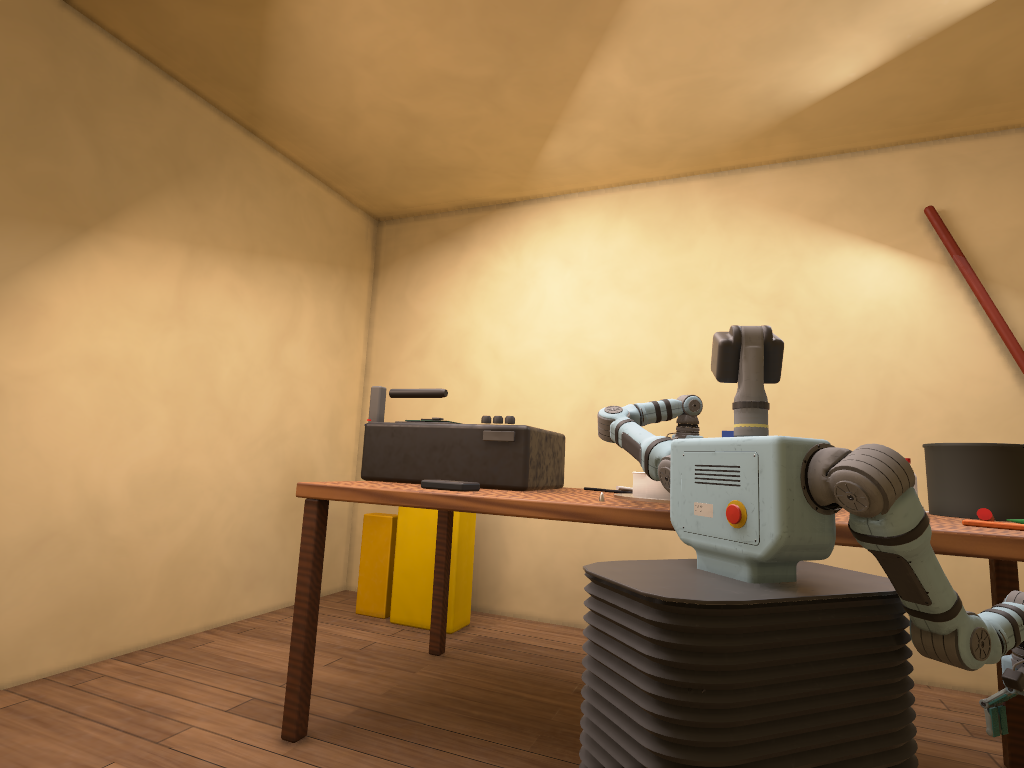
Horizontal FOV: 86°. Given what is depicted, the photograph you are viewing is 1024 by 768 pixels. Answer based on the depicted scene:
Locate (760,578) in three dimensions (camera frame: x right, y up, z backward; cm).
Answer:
(41.8, -32.7, -92.4)

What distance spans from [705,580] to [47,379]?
2392 millimetres

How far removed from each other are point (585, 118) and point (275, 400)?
2.22 meters

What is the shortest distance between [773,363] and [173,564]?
8.756 feet

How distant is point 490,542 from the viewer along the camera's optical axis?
328.5 centimetres

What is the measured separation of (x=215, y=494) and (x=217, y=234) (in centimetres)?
129.6

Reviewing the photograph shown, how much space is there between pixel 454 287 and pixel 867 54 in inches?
95.02

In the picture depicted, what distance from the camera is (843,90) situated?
2.41 meters

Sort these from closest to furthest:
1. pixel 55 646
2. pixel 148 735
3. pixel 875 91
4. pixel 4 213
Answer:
pixel 148 735 < pixel 4 213 < pixel 55 646 < pixel 875 91

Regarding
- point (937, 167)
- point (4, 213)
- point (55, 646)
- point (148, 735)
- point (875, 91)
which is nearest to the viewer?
point (148, 735)

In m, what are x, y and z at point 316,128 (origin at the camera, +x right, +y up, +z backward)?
(-1.024, 1.339, -2.882)

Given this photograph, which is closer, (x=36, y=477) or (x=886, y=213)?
(x=36, y=477)

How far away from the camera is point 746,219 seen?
3.01 m

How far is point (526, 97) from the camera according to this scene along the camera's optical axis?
8.389ft

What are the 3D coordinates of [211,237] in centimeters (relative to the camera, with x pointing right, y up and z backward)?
(-148.6, 72.5, -272.0)

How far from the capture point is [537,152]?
300.2 centimetres

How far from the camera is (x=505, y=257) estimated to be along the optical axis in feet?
11.62

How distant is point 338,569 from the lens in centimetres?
355.7

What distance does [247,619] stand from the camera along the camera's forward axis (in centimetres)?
287.9

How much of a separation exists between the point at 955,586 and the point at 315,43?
361.5 cm

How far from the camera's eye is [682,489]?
42.55 inches

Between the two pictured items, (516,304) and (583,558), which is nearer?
(583,558)

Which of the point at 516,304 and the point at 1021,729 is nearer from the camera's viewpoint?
the point at 1021,729
